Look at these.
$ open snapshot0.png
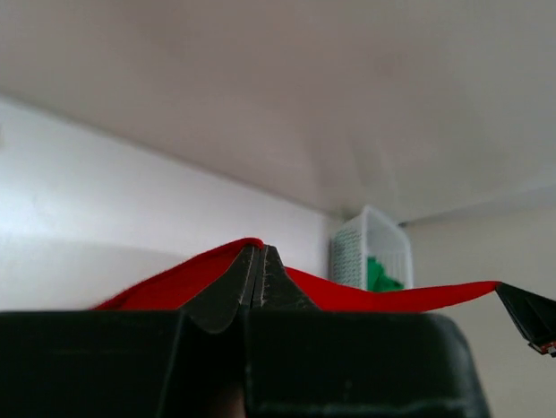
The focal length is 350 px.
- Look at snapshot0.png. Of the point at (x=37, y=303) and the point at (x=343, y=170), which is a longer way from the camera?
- the point at (x=343, y=170)
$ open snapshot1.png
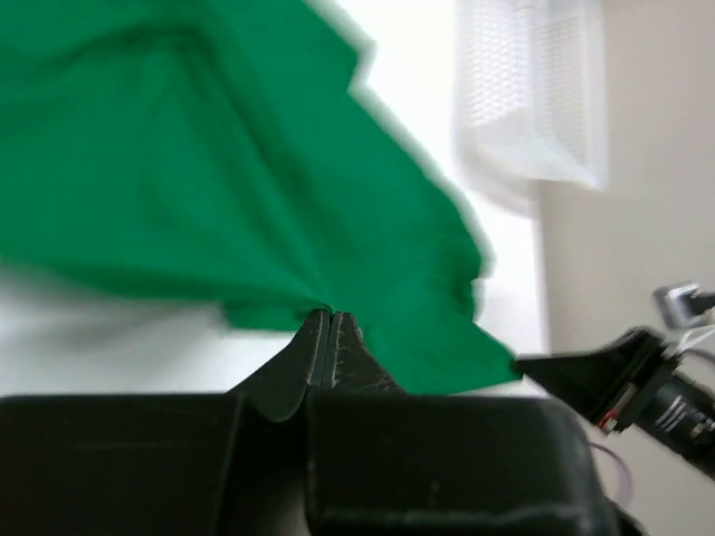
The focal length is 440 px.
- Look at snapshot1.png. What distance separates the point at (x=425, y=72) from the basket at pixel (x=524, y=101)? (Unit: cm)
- 12.3 cm
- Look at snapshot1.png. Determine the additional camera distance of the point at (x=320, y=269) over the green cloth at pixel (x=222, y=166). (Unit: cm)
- 5.6 cm
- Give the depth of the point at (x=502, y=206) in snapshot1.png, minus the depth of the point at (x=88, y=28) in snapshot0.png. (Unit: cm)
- 30.3 cm
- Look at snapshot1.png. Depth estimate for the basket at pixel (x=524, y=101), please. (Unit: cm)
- 50.4 cm
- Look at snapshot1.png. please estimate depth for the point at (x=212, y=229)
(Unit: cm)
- 27.9 cm
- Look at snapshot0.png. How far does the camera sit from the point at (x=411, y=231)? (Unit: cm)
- 94.1 cm
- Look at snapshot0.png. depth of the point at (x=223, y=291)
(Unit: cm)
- 9.2 cm
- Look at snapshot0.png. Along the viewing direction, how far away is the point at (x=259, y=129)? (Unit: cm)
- 47.2 cm
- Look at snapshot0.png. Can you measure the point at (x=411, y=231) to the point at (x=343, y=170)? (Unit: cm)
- 44.1 cm
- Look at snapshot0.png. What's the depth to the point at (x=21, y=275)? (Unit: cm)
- 33.9 cm
